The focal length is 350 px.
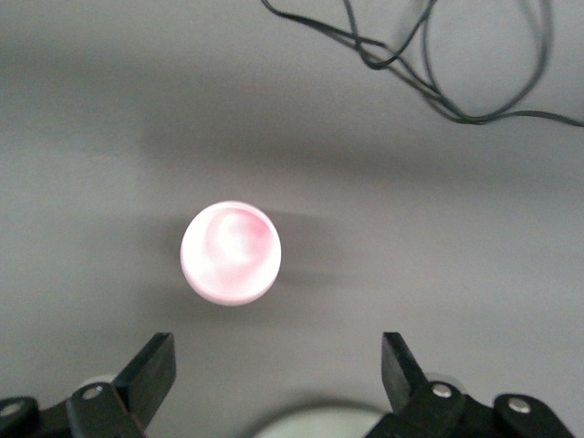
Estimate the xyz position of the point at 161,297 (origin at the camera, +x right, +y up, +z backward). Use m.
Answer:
(-0.136, -0.079, -0.362)

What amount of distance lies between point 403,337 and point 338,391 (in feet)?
0.297

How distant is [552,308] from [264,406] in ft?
1.047

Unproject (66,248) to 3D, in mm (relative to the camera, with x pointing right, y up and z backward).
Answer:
(-233, -29, -357)

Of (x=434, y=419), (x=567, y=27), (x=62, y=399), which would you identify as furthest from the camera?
(x=62, y=399)

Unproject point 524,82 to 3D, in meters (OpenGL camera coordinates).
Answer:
(0.224, 0.135, -0.341)

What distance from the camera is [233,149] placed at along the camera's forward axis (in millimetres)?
347

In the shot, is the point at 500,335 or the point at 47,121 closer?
the point at 47,121

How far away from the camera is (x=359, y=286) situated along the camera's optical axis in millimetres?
361

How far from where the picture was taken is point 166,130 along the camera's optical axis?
1.131ft

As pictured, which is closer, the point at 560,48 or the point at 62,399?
the point at 560,48

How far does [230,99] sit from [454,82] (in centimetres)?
21.9

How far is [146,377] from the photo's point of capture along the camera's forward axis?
12.4 cm

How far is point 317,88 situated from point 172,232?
20.2 cm

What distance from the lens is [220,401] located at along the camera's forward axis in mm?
373

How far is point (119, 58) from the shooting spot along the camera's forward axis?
33.8 centimetres

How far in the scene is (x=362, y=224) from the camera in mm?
355

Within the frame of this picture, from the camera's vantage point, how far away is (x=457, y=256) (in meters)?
0.358

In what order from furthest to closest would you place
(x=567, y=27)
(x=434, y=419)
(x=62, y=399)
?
(x=62, y=399) → (x=567, y=27) → (x=434, y=419)

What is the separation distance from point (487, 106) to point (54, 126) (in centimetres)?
42.6

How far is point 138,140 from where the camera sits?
0.346 m

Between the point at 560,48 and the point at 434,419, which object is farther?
the point at 560,48

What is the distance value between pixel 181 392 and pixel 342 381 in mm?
172
